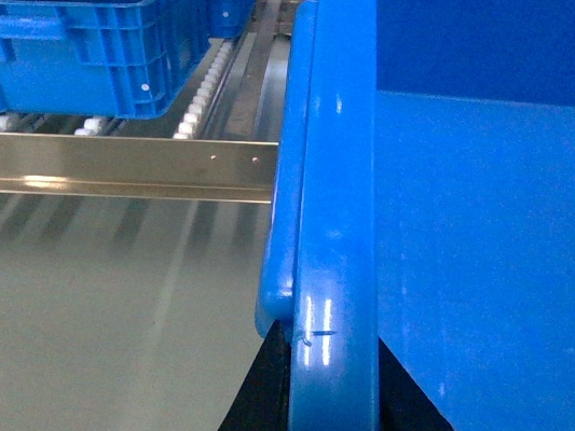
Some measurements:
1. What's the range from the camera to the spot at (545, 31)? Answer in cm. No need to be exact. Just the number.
28
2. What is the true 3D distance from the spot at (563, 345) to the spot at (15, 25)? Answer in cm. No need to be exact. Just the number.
71
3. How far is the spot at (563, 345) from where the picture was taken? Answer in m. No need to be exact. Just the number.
0.24
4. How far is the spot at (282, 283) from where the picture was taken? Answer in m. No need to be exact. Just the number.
0.08
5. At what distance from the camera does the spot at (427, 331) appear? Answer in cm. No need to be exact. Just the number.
24
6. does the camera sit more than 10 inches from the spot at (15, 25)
yes
